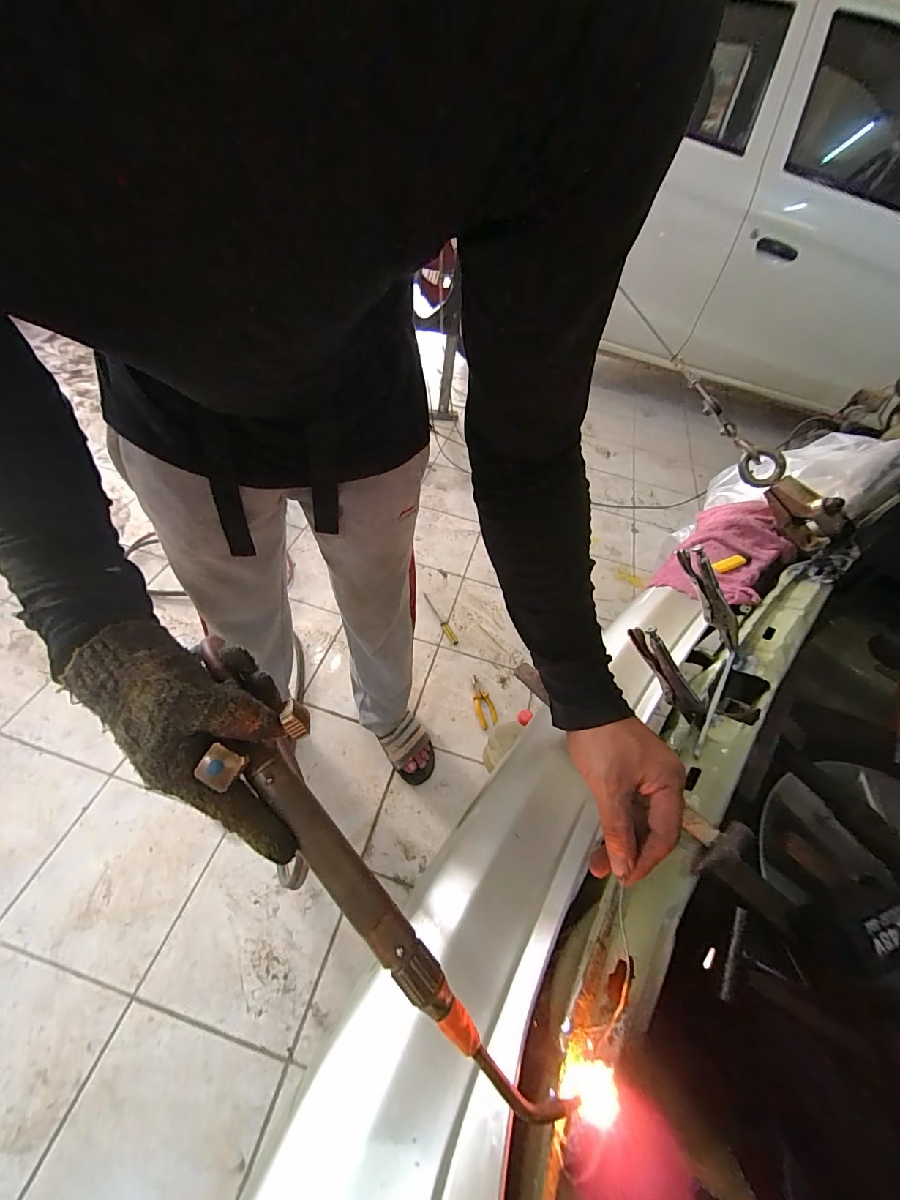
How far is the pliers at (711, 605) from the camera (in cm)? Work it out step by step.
Edge pixels: (684, 549), (736, 653)
True size across the view ≈ 14.6 cm
Apparent size = √((736 - 684)² + (653 - 549)²) = 116 px
Focal length ≈ 420 px
Depth = focal length · true size / apparent size = 420 · 14.6 / 116 = 52.9 cm
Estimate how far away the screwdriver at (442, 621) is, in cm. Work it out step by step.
Edge pixels: (424, 592), (455, 646)
True size across the view ≈ 19.7 cm
Apparent size = √((455 - 424)² + (646 - 592)²) = 62 px
Depth = focal length · true size / apparent size = 420 · 19.7 / 62 = 133.5 cm
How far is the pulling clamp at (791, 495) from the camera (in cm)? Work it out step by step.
Edge pixels: (746, 451), (834, 539)
True size across the view ≈ 20.6 cm
Apparent size = √((834 - 746)² + (539 - 451)²) = 124 px
Depth = focal length · true size / apparent size = 420 · 20.6 / 124 = 69.8 cm
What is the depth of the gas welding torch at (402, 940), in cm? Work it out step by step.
Edge pixels: (222, 746), (570, 1115)
True size across the view ≈ 32.3 cm
Apparent size = √((570 - 222)² + (1115 - 746)²) = 507 px
Depth = focal length · true size / apparent size = 420 · 32.3 / 507 = 26.8 cm
